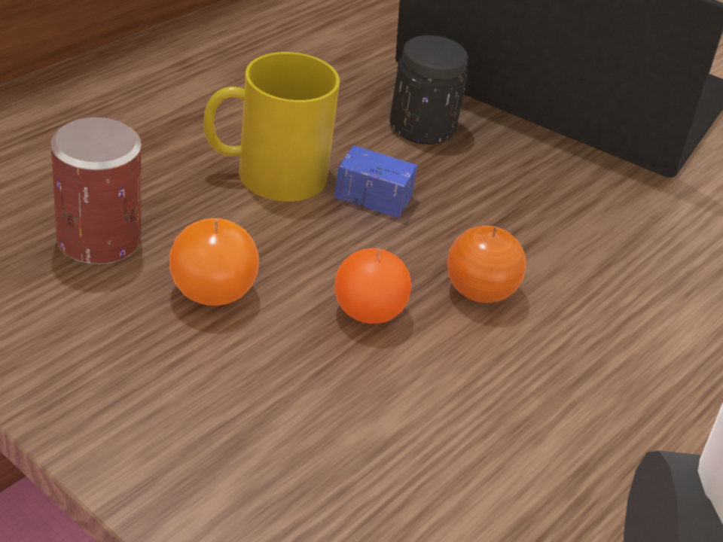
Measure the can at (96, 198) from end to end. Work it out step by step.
Actual size ≈ 12.6 cm
Edges: (96, 117), (96, 263)
Apparent size = 263 − 117 = 146 px
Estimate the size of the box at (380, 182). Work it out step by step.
Actual size ≈ 7.5 cm
Edges: (338, 169), (412, 193)
Apparent size = √((412 − 338)² + (193 − 169)²) = 78 px
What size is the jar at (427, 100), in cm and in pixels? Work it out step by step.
Actual size ≈ 11.1 cm
Edges: (420, 143), (438, 36)
Apparent size = √((438 − 420)² + (143 − 36)²) = 109 px
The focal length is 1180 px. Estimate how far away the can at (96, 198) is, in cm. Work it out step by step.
Distance = focal length × actual size ÷ apparent size = 1180 × 12.6 ÷ 146 = 101.8 cm
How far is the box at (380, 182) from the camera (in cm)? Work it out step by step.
Distance = focal length × actual size ÷ apparent size = 1180 × 7.5 ÷ 78 = 113.5 cm
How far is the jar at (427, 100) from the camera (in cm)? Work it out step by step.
Distance = focal length × actual size ÷ apparent size = 1180 × 11.1 ÷ 109 = 120.2 cm
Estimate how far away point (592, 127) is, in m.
1.253
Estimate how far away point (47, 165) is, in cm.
113.0
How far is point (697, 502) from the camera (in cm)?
60.3
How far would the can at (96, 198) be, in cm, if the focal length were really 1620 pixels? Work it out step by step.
Distance = focal length × actual size ÷ apparent size = 1620 × 12.6 ÷ 146 = 139.8 cm
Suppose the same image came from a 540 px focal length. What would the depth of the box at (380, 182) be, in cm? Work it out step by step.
Distance = focal length × actual size ÷ apparent size = 540 × 7.5 ÷ 78 = 51.9 cm
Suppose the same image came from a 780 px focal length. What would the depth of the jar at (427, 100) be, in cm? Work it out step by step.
Distance = focal length × actual size ÷ apparent size = 780 × 11.1 ÷ 109 = 79.4 cm
